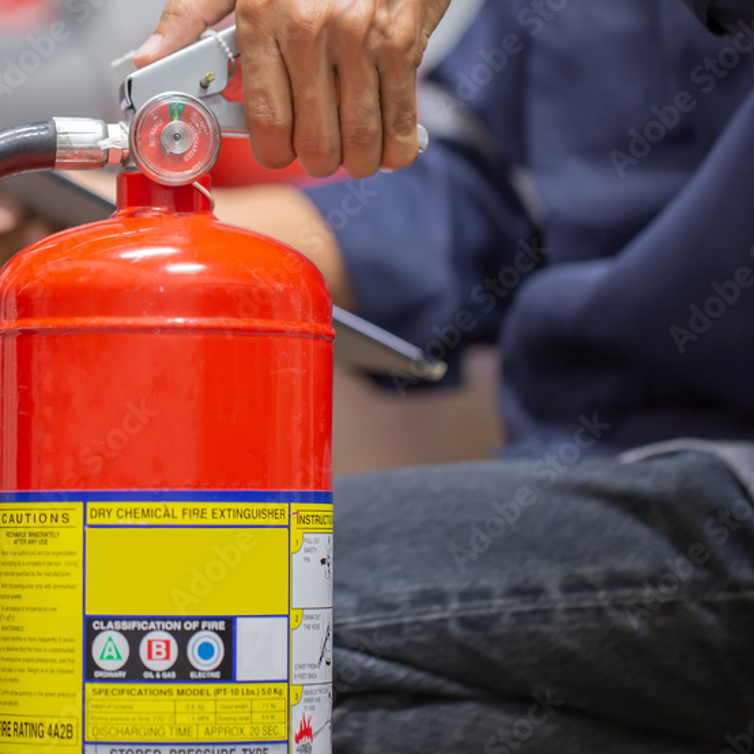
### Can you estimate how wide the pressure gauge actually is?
1.6 inches

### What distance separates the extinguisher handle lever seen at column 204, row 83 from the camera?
30.9 inches

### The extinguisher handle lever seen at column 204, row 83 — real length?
5.3 inches

